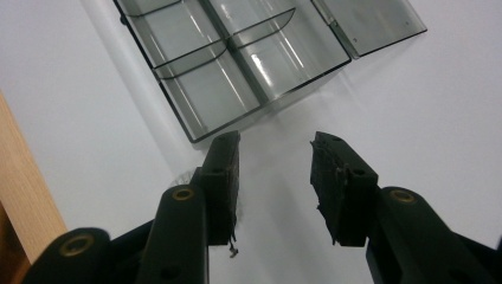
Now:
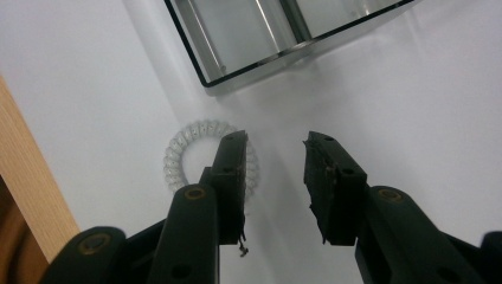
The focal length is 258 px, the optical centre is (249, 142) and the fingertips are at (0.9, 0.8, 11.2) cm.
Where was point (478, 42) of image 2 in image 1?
[398, 89]
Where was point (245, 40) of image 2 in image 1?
[221, 106]
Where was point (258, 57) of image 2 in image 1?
[232, 117]
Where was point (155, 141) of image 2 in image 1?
[153, 190]
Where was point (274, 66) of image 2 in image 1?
[244, 123]
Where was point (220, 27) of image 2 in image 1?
[201, 98]
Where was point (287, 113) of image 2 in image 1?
[260, 157]
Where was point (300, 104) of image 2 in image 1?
[270, 150]
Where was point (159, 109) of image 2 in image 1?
[156, 164]
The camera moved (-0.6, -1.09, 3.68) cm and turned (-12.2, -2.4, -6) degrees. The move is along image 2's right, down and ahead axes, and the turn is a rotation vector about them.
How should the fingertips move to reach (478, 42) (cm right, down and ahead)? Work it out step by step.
In image 1: (398, 89)
Lens distortion: small
With the camera's turn undone = (398, 89) rotated by (12.2, 2.4, 6) degrees = (431, 44)
Disparity in x = 431 - 478 = -47 px
Pixels from centre = 431 - 249 = 182 px
Depth = (focal length * move right - pixels from centre * move ahead) / disparity = (258 * (-0.6) - 182 * 3.68) / (-47) = (-154.8 - 669.76) / (-47) = -824.56 / (-47) = 17.5 cm
Right of the camera ≈ 15.7 cm
Down from the camera ≈ -6.9 cm
From the fingertips = (right, down, depth) - fingertips = (15.7, -6.9, 17.5) - (0.9, 0.8, 11.2) = (14.8, -7.7, 6.3) cm
Between the fingers? no
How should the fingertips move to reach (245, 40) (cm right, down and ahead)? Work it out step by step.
In image 1: (221, 106)
Lens distortion: small
With the camera's turn undone = (221, 106) rotated by (12.2, 2.4, 6) degrees = (238, 45)
Disparity in x = 238 - 245 = -7 px, too small to triangulate
Depth ≈ 15.3 cm
Right of the camera = (x - centre x) * depth / focal length = (245 - 249) * 15.3 / 258 = -0.2 cm
Down from the camera = (y - centre y) * depth / focal length = (40 - 142) * 15.3 / 258 = -6.0 cm
From the fingertips = (right, down, depth) - fingertips = (-0.2, -6.0, 15.3) - (0.9, 0.8, 11.2) = (-1.1, -6.8, 4.1) cm
Between the fingers? no
